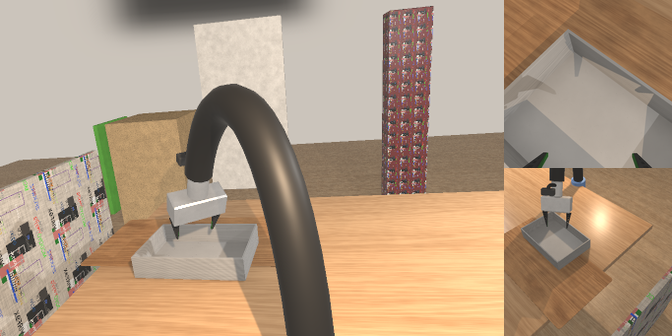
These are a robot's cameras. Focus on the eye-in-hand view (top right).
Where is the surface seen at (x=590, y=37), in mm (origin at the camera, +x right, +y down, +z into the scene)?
(6, -88, 314)

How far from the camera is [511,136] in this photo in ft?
0.843

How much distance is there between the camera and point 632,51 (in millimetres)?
297

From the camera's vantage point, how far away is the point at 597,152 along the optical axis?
9.37 inches

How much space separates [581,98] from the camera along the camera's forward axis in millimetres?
270

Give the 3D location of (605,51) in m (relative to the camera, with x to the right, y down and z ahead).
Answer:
(0.033, -0.059, 0.301)

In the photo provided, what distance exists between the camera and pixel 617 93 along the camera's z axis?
0.880 feet

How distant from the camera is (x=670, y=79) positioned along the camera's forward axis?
0.273m

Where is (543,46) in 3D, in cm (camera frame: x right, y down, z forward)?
(-8.2, -7.0, 31.5)

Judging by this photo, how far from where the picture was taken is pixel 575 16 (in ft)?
1.096

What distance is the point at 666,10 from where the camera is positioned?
32.9 centimetres

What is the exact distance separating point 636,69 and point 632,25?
0.096m

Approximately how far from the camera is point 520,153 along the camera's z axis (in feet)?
0.809
